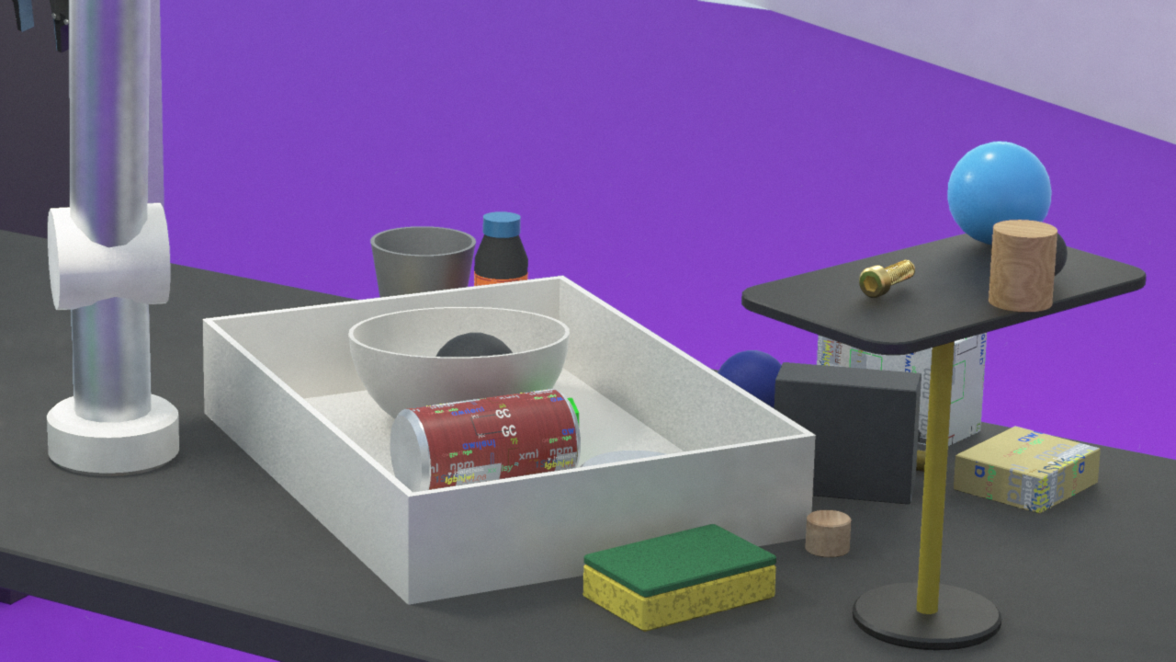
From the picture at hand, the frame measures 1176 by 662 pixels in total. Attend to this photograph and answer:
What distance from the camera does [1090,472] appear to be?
2202 millimetres

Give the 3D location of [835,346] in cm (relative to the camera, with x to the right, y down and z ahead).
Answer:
(18.7, 1.1, 230.2)

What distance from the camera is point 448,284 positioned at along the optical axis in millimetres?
2463

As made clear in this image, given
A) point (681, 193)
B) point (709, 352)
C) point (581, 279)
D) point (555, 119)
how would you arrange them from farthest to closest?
point (555, 119) → point (681, 193) → point (581, 279) → point (709, 352)

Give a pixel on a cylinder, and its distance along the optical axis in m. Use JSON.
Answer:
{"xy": [828, 533], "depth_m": 2.062}

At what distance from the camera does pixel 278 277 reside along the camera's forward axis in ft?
16.69

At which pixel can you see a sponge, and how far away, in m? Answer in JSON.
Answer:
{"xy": [679, 576], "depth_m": 1.953}

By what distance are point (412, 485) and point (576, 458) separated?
11.9 cm

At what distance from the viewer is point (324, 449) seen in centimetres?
208.4

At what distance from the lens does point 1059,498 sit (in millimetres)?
2173

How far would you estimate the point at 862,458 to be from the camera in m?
2.16

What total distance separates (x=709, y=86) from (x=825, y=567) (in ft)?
14.63

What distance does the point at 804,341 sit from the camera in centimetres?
482.0

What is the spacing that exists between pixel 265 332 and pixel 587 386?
0.848ft

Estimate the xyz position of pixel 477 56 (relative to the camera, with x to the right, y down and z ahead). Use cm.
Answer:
(-24.2, -60.1, 668.1)

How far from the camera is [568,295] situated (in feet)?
7.88

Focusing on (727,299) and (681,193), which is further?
(681,193)

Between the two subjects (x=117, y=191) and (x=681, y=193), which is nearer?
(x=117, y=191)

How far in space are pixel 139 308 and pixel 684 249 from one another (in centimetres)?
315.7
